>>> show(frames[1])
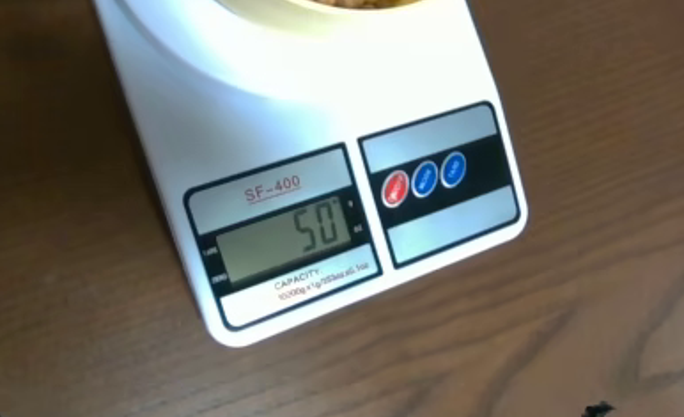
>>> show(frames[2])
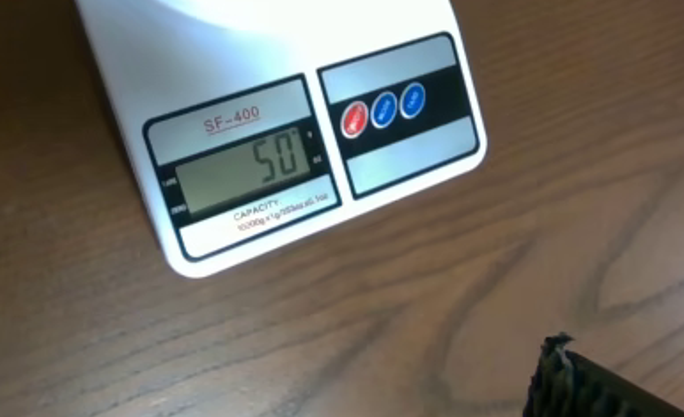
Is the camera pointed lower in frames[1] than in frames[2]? no
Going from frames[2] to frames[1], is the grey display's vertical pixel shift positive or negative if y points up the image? negative
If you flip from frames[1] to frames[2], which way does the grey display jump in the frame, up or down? up
